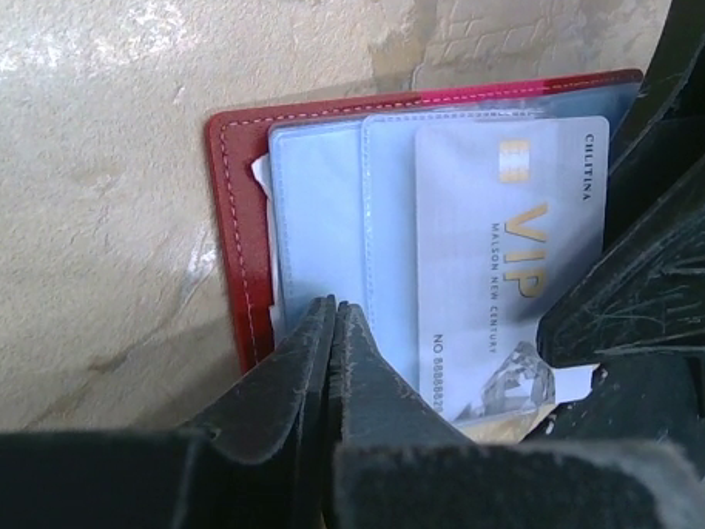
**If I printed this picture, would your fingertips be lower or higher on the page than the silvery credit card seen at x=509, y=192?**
The fingertips are lower in the picture.

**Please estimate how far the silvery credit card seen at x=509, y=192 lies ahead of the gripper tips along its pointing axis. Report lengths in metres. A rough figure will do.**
0.03 metres.

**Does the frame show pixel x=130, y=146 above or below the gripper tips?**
In the frame, pixel x=130, y=146 is above the gripper tips.

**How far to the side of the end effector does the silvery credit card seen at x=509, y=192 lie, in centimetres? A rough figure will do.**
Best guess: 5 centimetres right.

